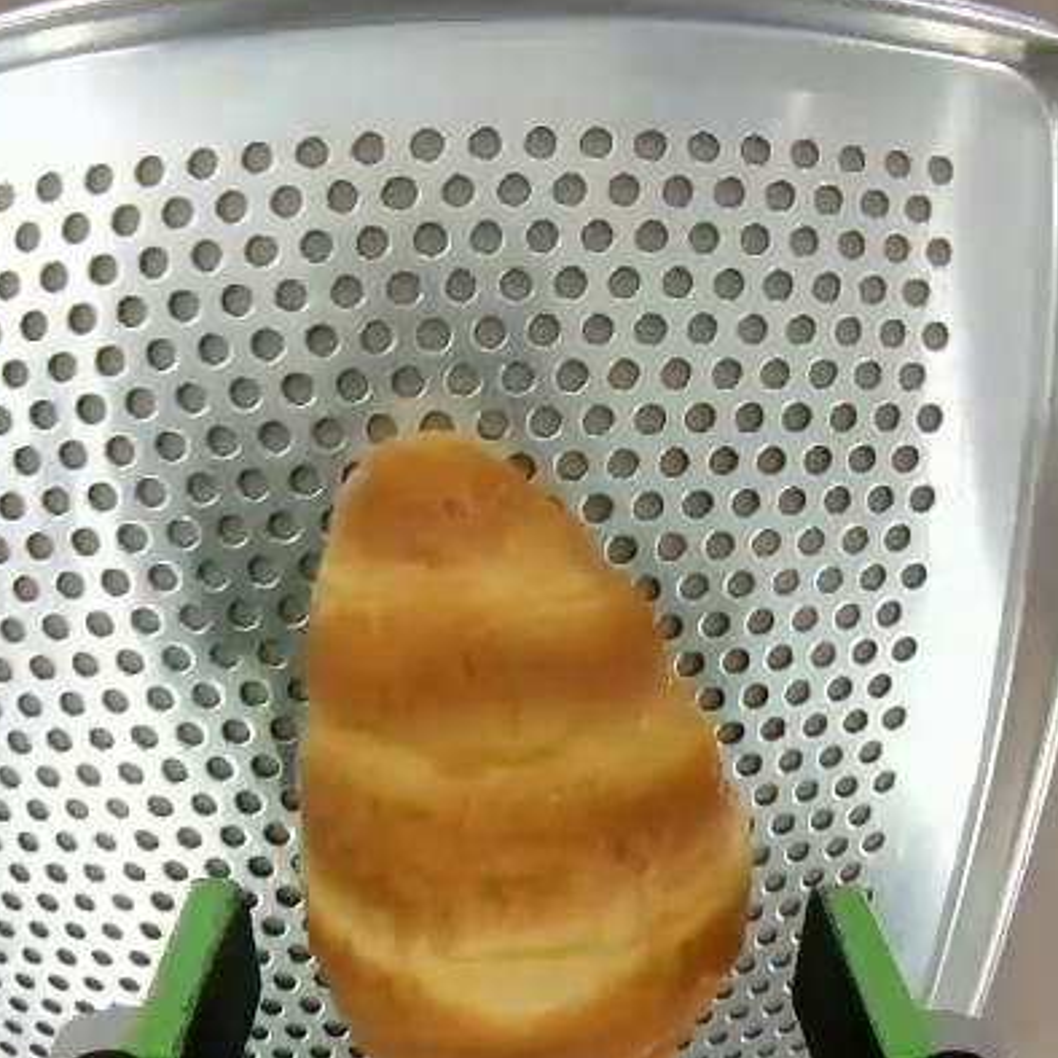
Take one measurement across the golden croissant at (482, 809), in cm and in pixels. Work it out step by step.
Actual size ≈ 6.3 cm
Edge pixels: (302, 809), (742, 809)
Size in the image = 742 - 302 = 440 px
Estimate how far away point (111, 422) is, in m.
0.137
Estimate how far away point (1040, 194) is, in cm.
13.7
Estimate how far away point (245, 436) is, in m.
0.141
